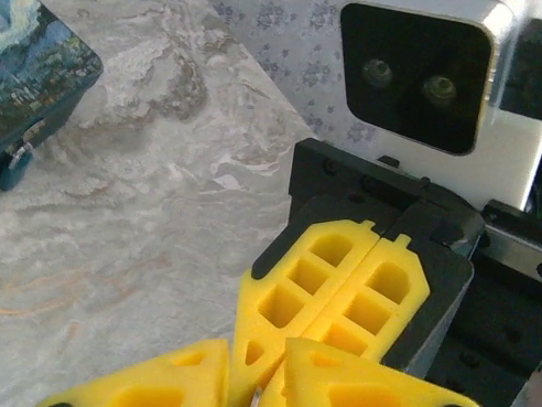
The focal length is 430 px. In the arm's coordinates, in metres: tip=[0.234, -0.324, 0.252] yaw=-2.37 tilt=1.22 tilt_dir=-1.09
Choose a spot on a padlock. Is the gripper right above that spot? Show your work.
Padlock: at (15, 161)
Spot straight below the gripper: below the image
Offset right in the image ≈ -0.055 m
Offset up in the image ≈ 0.171 m
Image right, in the arm's axes = (cos(yaw), sin(yaw)) = (cos(-2.37), sin(-2.37)) = (-0.717, -0.697)
Image up, in the arm's axes = (-sin(yaw), cos(yaw)) = (0.697, -0.717)
Move = offset right × image right + offset up × image up = -0.055 × (-0.717, -0.697) + 0.171 × (0.697, -0.717) = (0.159, -0.084) m
Target = tip + move = (0.234, -0.324) + (0.159, -0.084) = (0.393, -0.408) m
Length of the move = √(0.159² + (-0.084)²) = 0.180 m
Lined up (within 0.02 m)? 0.180 ≥ 0.02, so no
